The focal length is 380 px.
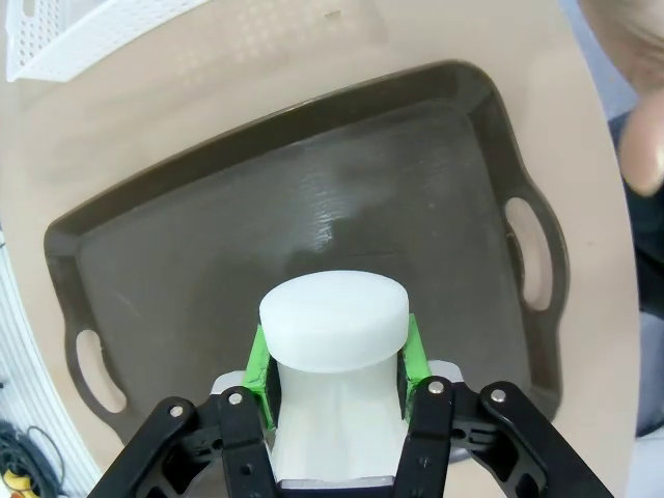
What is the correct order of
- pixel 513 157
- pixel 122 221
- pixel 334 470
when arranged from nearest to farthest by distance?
pixel 334 470
pixel 513 157
pixel 122 221

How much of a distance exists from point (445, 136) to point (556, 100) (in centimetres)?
10.0

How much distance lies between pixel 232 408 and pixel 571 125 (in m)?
0.291

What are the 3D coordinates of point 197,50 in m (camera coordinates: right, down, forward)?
(-0.108, -0.167, 0.256)

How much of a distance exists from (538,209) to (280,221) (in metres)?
0.179

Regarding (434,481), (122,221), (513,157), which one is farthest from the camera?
(122,221)

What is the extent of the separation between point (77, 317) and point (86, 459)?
469 millimetres

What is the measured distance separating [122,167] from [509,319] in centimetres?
33.5

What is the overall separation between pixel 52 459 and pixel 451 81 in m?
0.927

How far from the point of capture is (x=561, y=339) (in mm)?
262

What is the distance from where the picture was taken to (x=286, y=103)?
0.844 ft

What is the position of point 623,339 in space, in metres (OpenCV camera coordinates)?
(0.256, 0.072, 0.256)

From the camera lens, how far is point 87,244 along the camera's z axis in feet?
0.942

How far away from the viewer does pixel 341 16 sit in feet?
0.793

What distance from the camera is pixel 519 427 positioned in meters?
0.081

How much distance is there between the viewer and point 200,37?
254 millimetres

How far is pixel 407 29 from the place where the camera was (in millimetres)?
239

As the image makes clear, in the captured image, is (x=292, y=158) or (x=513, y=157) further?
(x=292, y=158)

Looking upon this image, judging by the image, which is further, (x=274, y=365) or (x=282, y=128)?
(x=282, y=128)

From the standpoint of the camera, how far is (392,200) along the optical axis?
0.845 feet

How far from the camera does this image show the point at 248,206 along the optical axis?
0.879ft

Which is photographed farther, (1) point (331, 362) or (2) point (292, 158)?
(2) point (292, 158)

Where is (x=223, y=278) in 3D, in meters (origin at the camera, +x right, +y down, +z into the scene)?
(-0.083, 0.015, 0.278)
